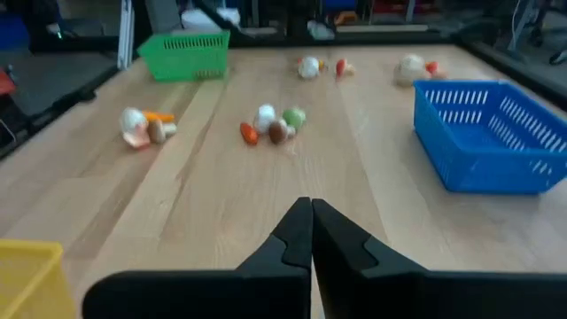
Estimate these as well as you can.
Identify whether the blue basket near (493, 137) is left or right of the gripper in the image. Reply in plain English. Answer: Right, I think.
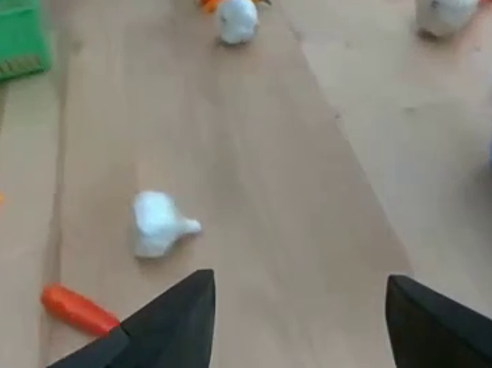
Identify whether the white bulb near (236, 8) is left or right of the gripper in the image. Reply in plain English. Answer: Left, I think.
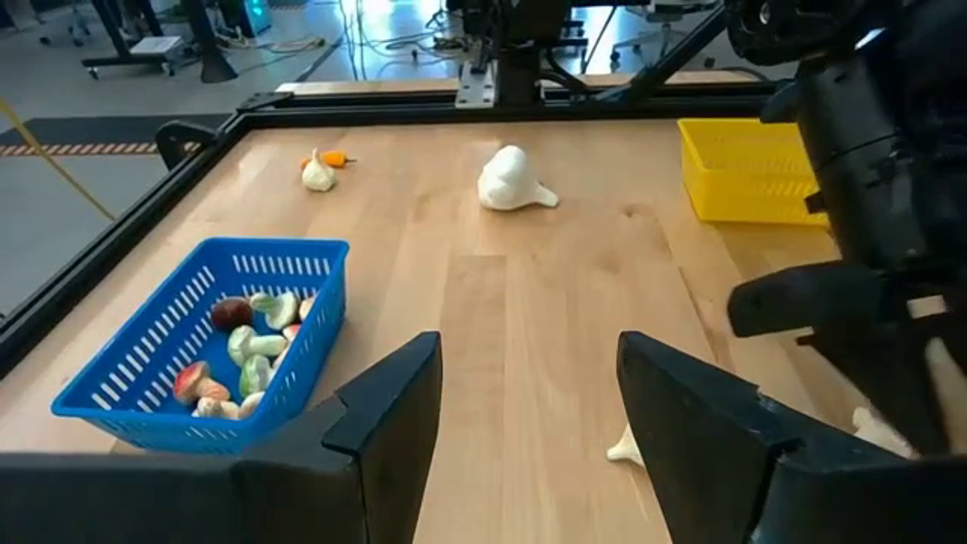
Identify whether the blue basket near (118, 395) is left or right of the gripper in the image. Reply in plain English. Answer: Left, I think.
